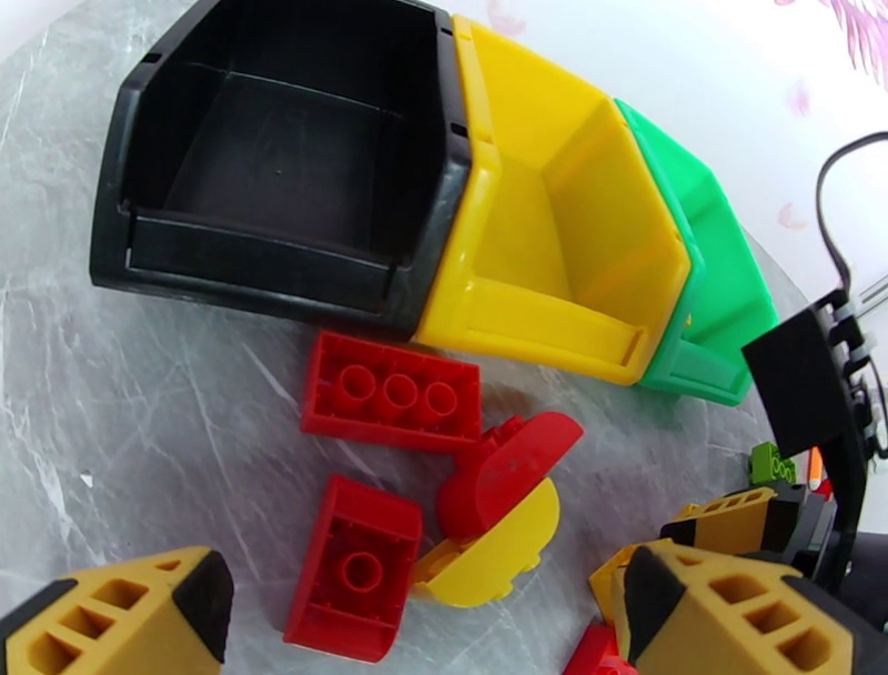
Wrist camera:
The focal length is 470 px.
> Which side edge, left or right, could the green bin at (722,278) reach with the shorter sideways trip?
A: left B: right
B
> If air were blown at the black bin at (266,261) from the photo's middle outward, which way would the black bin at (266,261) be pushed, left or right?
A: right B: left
B
